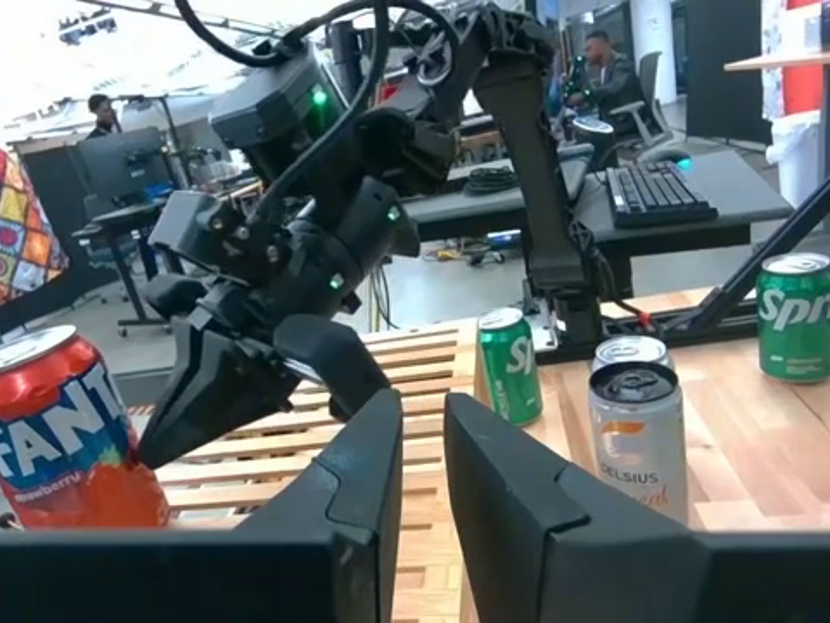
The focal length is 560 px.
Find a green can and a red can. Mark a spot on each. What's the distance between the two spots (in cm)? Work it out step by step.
Green can: pixel (799, 284), depth ≈ 52.9 cm
Red can: pixel (42, 407), depth ≈ 26.2 cm
Offset in the image plane ≈ 56.9 cm
Depth offset = 52.9 − 26.2 = 26.7 cm
Straight-line distance = √(offset in the image plane² + depth offset²) = √(56.9² + 26.7²) = 62.9 cm
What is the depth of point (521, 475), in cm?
7.1
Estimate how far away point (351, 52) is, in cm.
111.8
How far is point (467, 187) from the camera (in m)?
1.194
